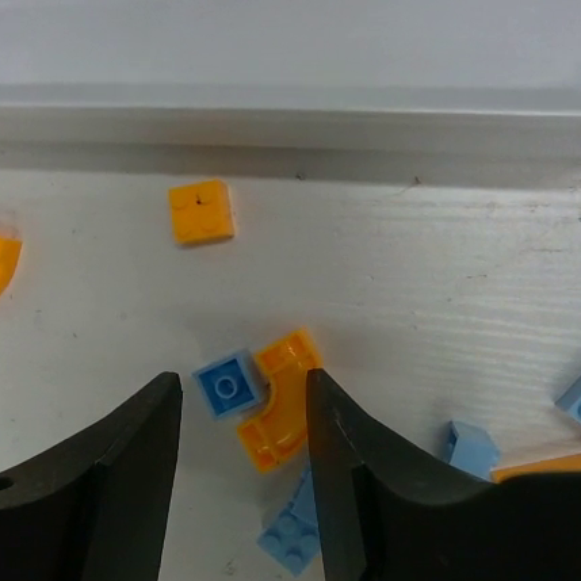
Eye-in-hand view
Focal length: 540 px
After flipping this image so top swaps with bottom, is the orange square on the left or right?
Left.
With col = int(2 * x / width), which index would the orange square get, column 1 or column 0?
Column 0.
